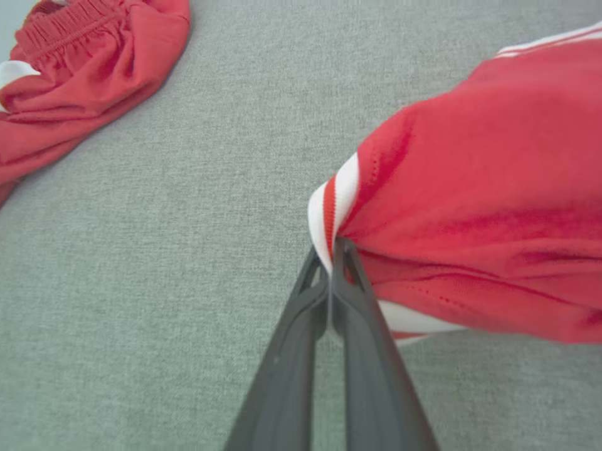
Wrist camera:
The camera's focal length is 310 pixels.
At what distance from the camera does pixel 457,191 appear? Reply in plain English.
The estimated depth of pixel 457,191 from the camera is 10.5 cm.
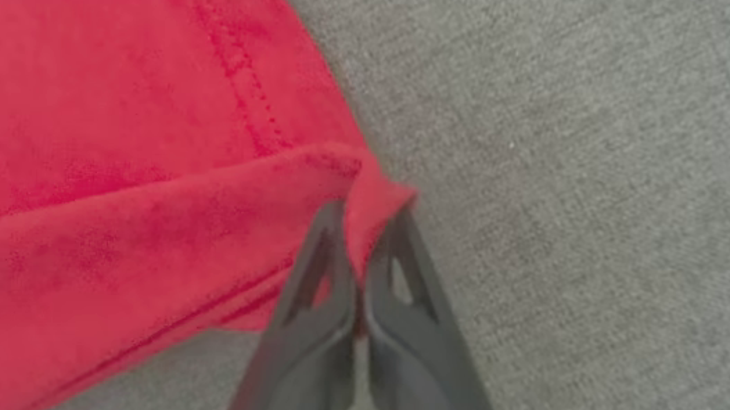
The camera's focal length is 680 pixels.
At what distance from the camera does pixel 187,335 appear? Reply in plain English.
The estimated depth of pixel 187,335 from the camera is 13.3 cm.
